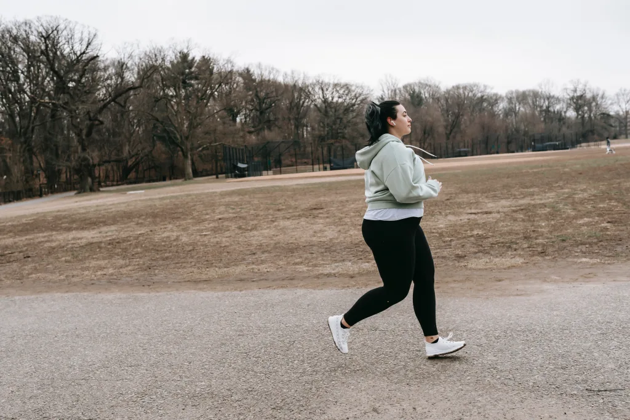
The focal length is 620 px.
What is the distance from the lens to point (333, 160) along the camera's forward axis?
47.0 metres

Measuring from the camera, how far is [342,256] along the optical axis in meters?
9.98

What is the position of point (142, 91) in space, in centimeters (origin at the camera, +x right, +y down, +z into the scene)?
(-1420, -977, 5103)

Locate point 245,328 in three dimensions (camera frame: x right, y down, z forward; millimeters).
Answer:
(-602, 1027, 5395)

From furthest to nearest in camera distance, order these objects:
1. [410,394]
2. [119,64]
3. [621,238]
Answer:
[119,64]
[621,238]
[410,394]

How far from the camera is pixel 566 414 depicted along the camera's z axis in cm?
317

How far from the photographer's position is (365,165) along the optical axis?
4.13 metres

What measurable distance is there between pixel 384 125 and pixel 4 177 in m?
39.7

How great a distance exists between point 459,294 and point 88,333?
3.62m

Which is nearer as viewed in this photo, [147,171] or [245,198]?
[245,198]

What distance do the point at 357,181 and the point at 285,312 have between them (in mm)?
21114

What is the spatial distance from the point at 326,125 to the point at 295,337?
6874 cm

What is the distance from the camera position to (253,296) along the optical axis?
686cm

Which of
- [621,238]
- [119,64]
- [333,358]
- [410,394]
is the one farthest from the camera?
[119,64]

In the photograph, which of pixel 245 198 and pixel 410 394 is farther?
pixel 245 198

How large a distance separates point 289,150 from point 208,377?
52.8 metres

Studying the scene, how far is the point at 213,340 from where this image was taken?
503 centimetres

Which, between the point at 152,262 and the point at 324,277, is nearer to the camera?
the point at 324,277

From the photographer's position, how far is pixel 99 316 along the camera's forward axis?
20.7 feet

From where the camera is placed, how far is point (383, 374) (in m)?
3.96

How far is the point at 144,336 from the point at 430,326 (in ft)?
8.40

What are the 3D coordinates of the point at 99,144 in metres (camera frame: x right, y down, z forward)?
(-18.89, -5.73, 54.50)

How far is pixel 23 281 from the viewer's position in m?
9.56
